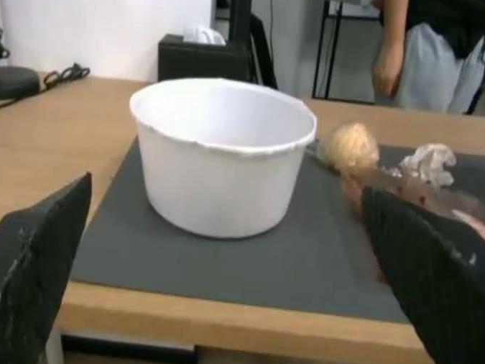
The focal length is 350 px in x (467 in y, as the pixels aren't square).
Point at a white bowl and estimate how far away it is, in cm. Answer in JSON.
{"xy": [213, 150], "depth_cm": 33.8}
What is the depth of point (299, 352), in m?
0.314
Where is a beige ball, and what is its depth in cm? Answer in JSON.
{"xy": [348, 149], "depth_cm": 52.2}
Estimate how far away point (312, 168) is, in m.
0.551
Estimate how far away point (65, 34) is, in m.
0.900
